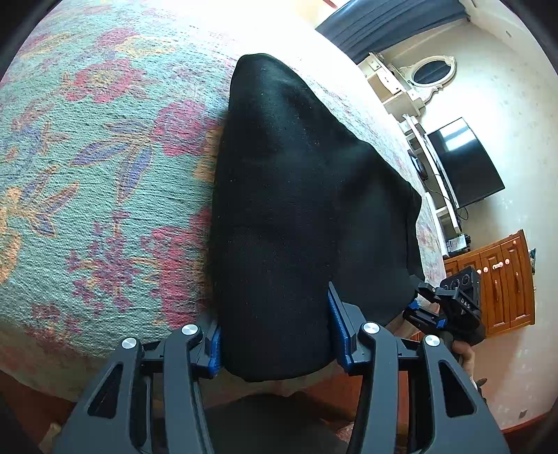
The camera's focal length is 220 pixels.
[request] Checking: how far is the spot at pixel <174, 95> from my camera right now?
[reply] 5.7 in.
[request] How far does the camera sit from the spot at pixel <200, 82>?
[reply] 6.7 in.
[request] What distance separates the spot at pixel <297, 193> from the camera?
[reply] 4.7 in.
